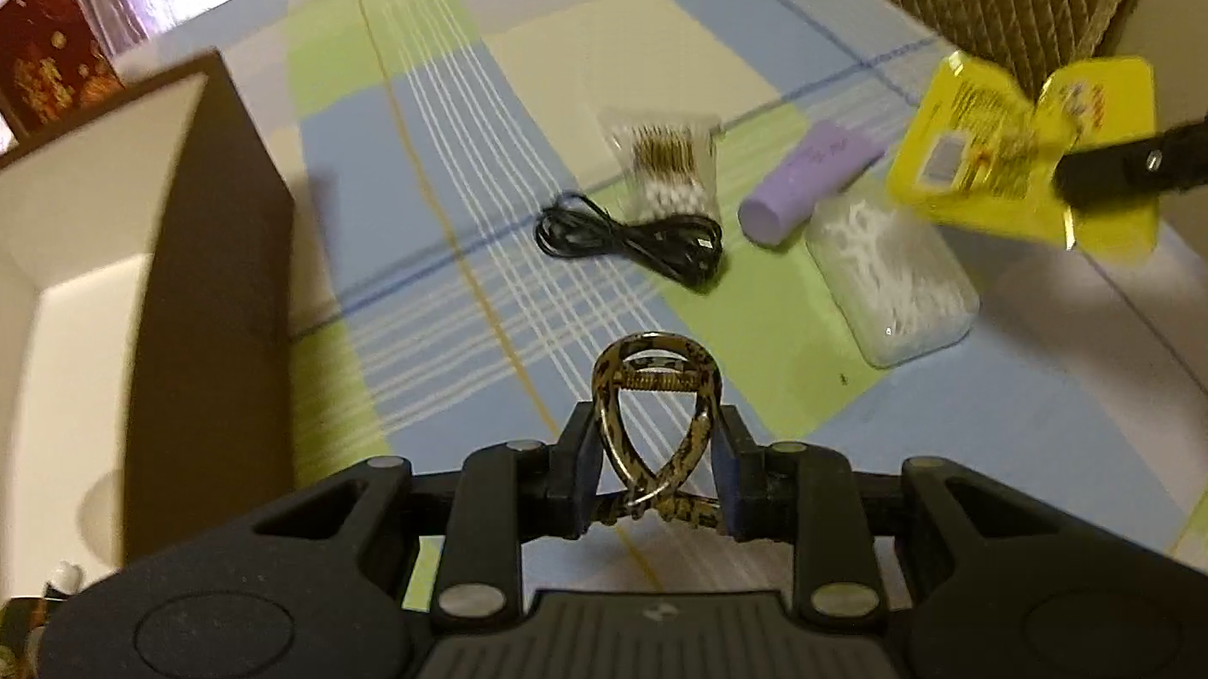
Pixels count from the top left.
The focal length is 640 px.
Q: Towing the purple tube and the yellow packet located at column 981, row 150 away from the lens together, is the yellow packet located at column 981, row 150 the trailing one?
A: Yes.
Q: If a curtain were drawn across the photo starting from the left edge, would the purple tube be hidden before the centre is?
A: No.
